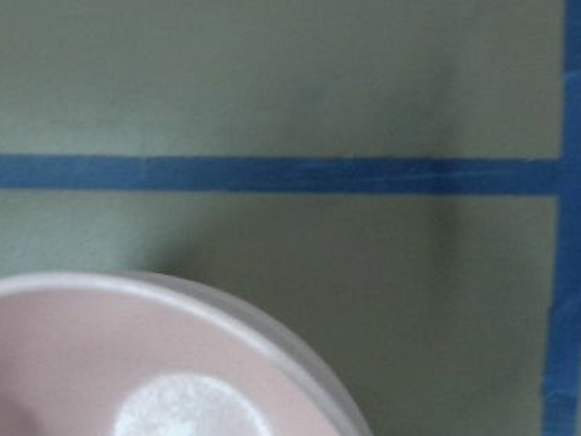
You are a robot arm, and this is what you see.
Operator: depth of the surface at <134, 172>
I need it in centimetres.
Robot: 20.8
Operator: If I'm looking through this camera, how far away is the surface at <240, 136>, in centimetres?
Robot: 20.3
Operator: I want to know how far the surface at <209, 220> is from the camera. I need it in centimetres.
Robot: 20.6
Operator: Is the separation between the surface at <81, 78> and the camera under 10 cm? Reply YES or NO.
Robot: NO
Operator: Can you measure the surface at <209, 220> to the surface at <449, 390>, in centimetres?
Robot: 8.3
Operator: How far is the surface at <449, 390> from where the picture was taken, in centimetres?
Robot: 20.2
